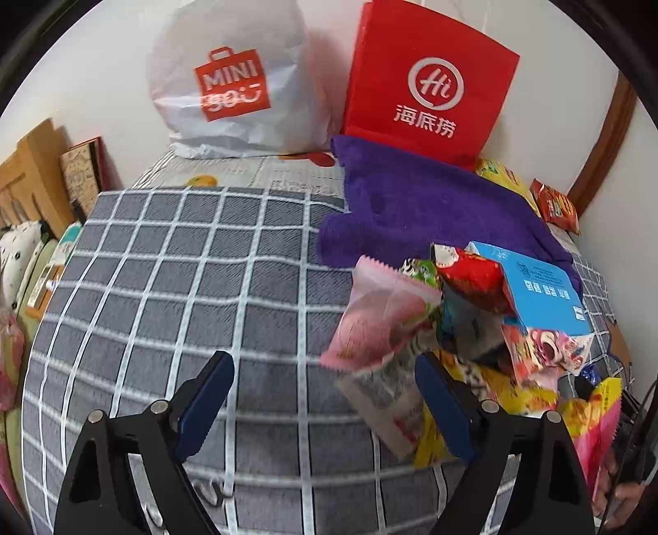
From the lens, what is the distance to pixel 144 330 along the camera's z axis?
0.483 ft

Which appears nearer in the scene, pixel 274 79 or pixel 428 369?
pixel 428 369

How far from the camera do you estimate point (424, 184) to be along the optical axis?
1.050ft

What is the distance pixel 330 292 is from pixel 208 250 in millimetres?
109

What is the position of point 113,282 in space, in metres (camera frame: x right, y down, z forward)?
(-0.182, -0.003, 0.162)

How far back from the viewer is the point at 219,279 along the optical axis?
7.20 inches

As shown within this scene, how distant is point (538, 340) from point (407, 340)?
89 millimetres

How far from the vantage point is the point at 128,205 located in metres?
0.20

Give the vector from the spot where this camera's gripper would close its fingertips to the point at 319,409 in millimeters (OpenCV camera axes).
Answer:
(-3, 39, 9)

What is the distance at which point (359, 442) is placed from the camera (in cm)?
12.8

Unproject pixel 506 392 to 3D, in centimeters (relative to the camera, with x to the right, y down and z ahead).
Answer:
(10.0, 5.9, 10.4)

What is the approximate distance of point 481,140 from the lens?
295mm

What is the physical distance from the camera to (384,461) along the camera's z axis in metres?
0.12

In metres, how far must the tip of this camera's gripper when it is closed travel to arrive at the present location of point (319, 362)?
0.03

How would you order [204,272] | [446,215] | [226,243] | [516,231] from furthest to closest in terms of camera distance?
[516,231], [446,215], [226,243], [204,272]

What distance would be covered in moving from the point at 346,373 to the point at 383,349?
0.098 ft

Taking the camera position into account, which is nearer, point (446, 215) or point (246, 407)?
point (246, 407)

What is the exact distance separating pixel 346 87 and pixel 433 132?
0.533 ft

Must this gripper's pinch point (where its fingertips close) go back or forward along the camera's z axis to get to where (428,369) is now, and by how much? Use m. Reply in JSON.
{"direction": "back", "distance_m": 0.033}

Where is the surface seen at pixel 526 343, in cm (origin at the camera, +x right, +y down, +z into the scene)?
(12.0, 3.4, 11.3)

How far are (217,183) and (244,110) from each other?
103 mm

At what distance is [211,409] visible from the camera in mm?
84

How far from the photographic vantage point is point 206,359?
0.14 m

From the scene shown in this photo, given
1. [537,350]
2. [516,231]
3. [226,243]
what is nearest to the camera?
[537,350]

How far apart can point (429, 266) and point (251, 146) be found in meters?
0.29

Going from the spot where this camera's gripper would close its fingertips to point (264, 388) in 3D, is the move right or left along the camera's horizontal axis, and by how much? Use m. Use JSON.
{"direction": "left", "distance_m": 0.036}

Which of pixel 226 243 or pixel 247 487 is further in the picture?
pixel 226 243
